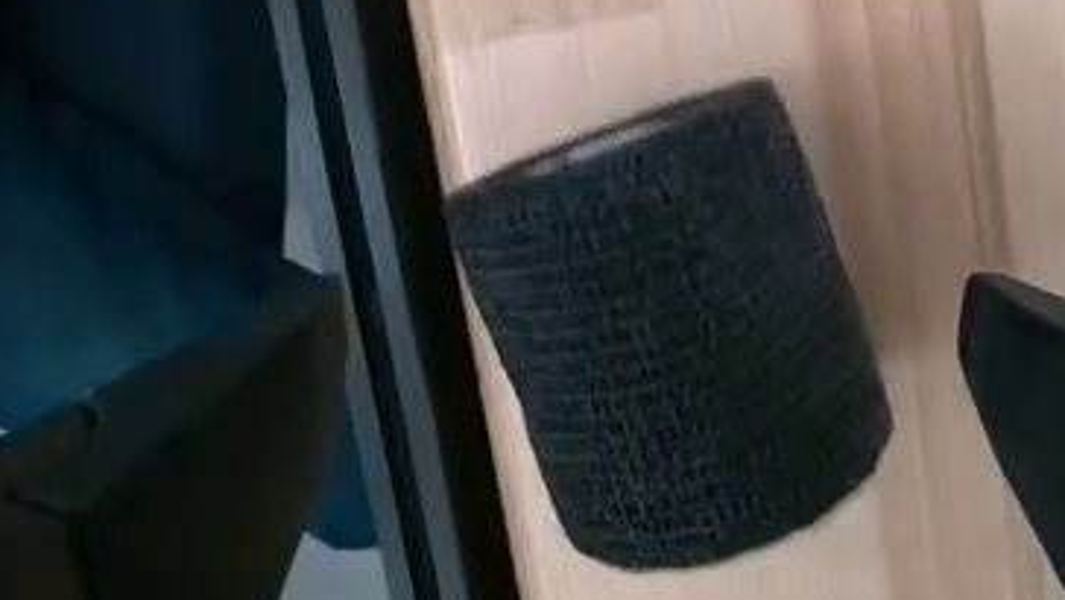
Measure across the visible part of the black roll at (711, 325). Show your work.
True size ≈ 4.4 cm
Endpoints: (519, 399), (845, 275)
Size in pixels = √((845 − 519)² + (399 − 275)²) = 349 px
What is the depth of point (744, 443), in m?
0.11
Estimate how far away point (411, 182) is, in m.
0.17
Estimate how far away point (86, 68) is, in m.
0.54
